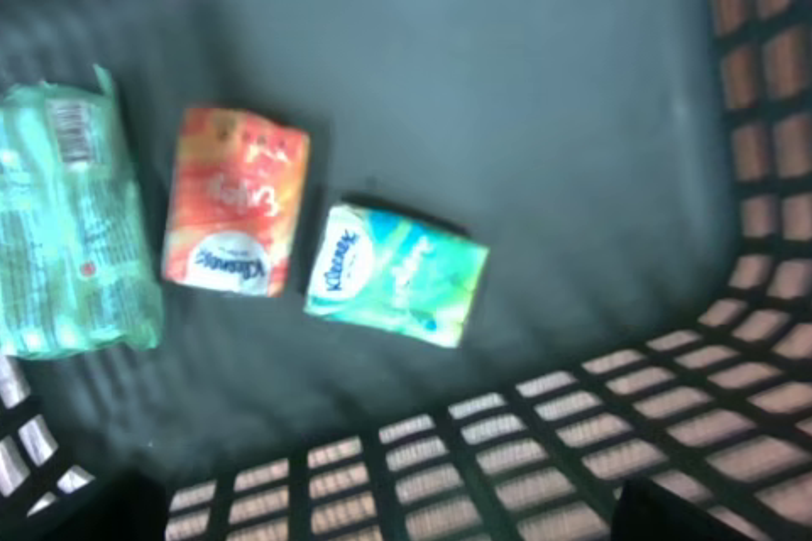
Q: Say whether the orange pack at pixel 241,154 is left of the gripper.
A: Yes
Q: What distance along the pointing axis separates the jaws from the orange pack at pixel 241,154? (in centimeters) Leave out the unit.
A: 17.0
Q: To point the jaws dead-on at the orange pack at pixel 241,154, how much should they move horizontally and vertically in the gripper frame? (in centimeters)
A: 6.1 to the left and 2.7 up
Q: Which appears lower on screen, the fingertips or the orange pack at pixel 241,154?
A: The fingertips
